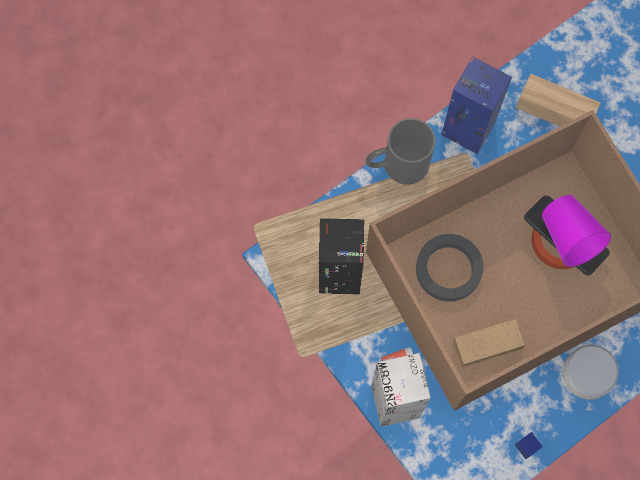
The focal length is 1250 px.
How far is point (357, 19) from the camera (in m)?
3.091
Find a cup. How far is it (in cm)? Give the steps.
Position in the image: (574, 231)
Opposite edges: (561, 197), (591, 257)
Span in the image = √((591 − 561)² + (257 − 197)²) = 67 px
Actual span ≈ 11.4 cm
Distance from the camera = focal length × actual span ÷ span in the image = 1250 × 11.4 ÷ 67 = 212.7 cm
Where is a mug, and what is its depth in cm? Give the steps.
Position in the image: (407, 146)
Opposite edges: (388, 137), (427, 170)
Span in the image = √((427 − 388)² + (170 − 137)²) = 51 px
Actual span ≈ 8.7 cm
Distance from the camera = focal length × actual span ÷ span in the image = 1250 × 8.7 ÷ 51 = 213.2 cm
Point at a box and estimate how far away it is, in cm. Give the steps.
Position in the image: (488, 343)
Opposite edges: (457, 352), (520, 333)
Span in the image = √((520 − 457)² + (352 − 333)²) = 66 px
Actual span ≈ 10.7 cm
Distance from the camera = focal length × actual span ÷ span in the image = 1250 × 10.7 ÷ 66 = 202.7 cm
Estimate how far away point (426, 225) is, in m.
2.086
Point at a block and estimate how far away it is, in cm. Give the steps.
Position in the image: (553, 101)
Opposite edges: (550, 122), (565, 88)
Span in the image = √((565 − 550)² + (122 − 88)²) = 37 px
Actual span ≈ 6.3 cm
Distance from the camera = focal length × actual span ÷ span in the image = 1250 × 6.3 ÷ 37 = 212.8 cm
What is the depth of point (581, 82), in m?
2.161
